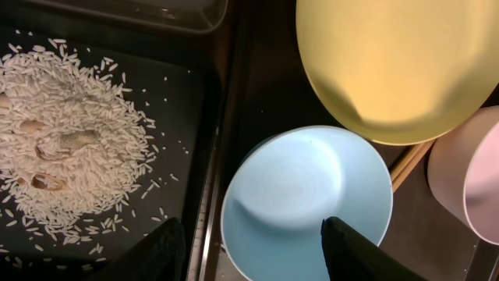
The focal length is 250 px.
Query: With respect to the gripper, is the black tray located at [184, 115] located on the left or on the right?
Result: left
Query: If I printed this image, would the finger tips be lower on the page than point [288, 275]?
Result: Nope.
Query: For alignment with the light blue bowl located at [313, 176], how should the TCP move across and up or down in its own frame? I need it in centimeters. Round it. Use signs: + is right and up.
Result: 5, -5
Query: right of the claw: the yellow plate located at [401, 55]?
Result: Yep.
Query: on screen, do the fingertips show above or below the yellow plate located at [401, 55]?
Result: Below.
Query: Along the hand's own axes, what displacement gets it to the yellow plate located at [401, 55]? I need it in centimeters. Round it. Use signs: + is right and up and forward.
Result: 12, 4, 14
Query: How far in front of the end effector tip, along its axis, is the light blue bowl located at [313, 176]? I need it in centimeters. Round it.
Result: 10
